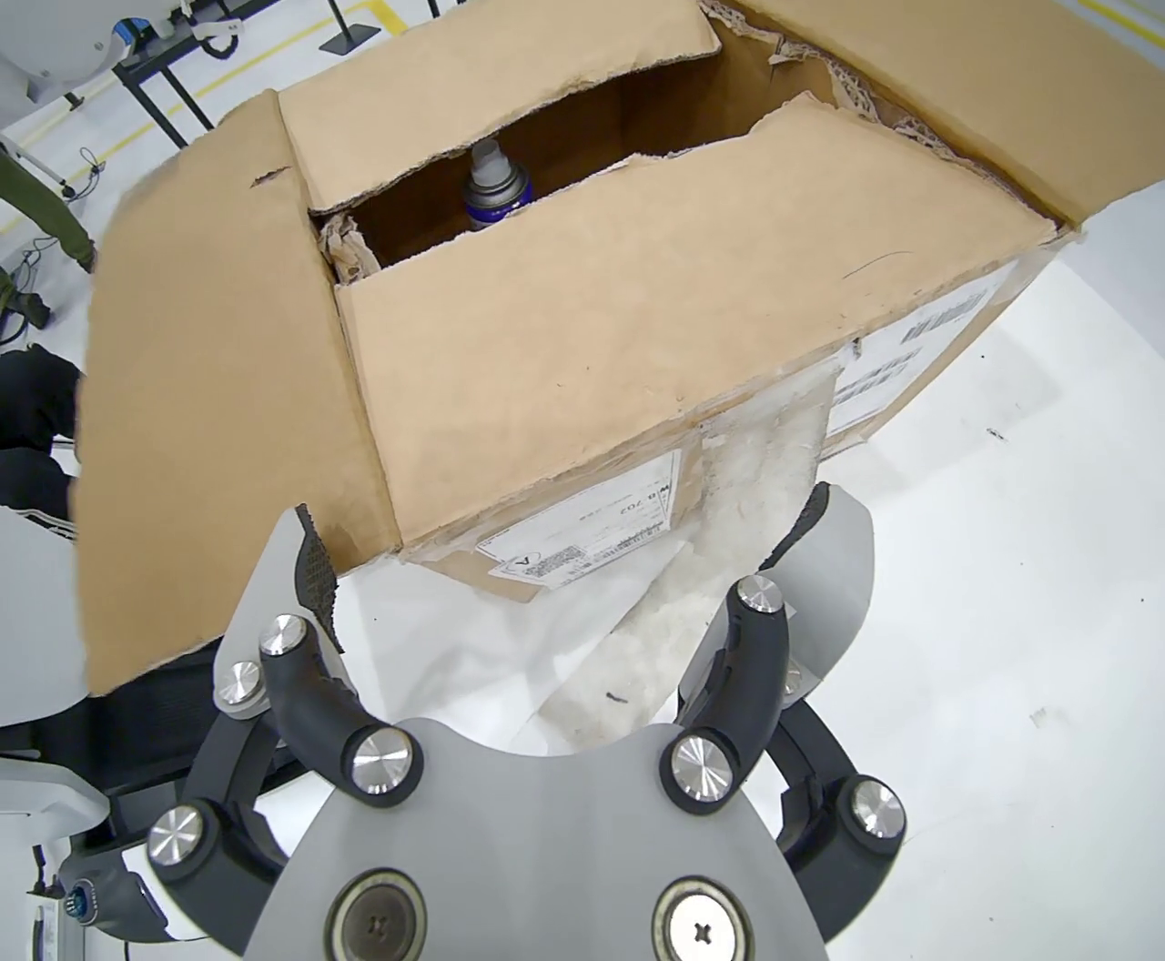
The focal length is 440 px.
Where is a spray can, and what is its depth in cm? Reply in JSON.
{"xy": [499, 185], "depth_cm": 25.4}
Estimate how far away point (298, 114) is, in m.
0.230
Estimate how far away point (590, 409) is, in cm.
13.8
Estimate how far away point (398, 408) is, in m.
0.152
